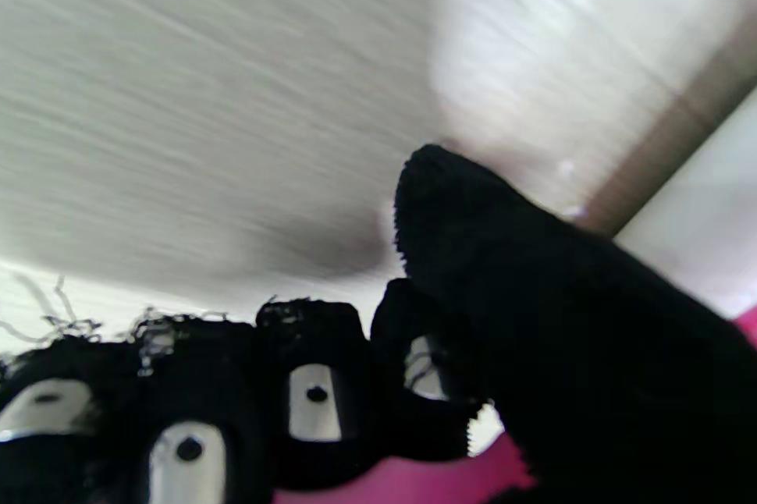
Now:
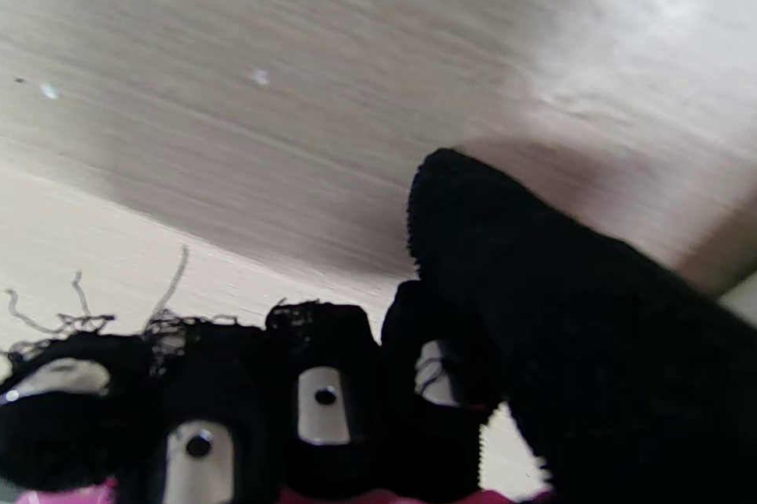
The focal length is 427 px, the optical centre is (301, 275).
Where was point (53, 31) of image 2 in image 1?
out of view
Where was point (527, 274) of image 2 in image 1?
on the gripper
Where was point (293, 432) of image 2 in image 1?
on the gripper
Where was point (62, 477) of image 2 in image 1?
on the gripper
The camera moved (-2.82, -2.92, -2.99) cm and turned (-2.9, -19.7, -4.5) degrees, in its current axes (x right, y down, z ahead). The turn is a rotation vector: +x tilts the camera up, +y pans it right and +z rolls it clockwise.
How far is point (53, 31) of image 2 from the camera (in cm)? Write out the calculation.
In image 1: out of view, so can't triangulate
Depth ≈ 8.3 cm
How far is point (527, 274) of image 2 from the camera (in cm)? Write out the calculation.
In image 1: it moves with the camera, so can't triangulate
Depth ≈ 6.3 cm
